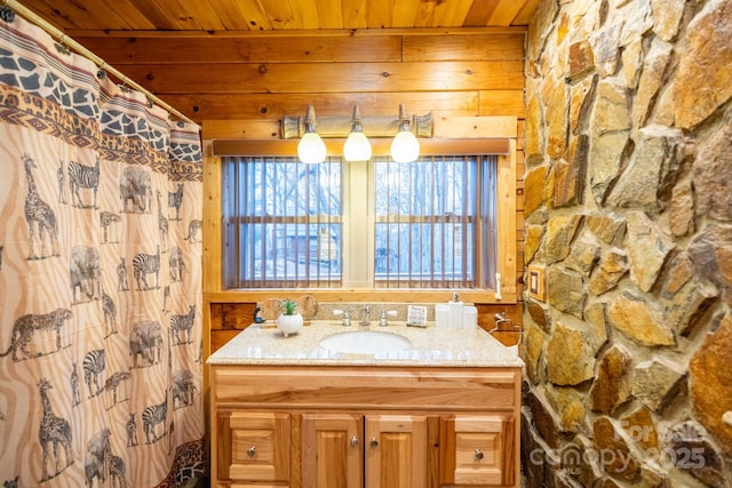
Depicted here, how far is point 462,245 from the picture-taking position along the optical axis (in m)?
1.73

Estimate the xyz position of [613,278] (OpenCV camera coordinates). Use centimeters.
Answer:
(77, 11, 102)

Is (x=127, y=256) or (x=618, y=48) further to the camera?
(x=127, y=256)

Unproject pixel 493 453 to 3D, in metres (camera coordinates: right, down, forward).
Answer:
(0.47, 0.78, 1.23)

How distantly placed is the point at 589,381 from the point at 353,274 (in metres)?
1.10

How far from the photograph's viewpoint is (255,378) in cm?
126

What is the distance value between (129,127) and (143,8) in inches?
27.7

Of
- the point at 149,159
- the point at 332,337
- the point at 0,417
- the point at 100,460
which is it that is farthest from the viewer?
the point at 332,337

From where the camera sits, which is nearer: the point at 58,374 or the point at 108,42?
the point at 58,374

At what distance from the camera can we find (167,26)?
168 cm

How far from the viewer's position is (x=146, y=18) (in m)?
1.61

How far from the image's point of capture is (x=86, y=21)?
5.34 ft

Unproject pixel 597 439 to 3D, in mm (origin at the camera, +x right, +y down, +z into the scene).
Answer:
(757, 639, 1083)

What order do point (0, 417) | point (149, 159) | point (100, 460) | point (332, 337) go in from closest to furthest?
point (0, 417) < point (100, 460) < point (149, 159) < point (332, 337)

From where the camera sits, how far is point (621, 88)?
3.25 ft

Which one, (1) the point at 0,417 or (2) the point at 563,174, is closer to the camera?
(1) the point at 0,417

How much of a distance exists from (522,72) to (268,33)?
4.30ft

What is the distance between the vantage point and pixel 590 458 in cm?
112

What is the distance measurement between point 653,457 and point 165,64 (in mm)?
2508

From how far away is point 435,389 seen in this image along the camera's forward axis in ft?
4.07

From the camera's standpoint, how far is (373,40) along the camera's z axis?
170 centimetres

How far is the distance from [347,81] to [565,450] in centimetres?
188

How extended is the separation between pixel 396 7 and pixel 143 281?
1.62 meters
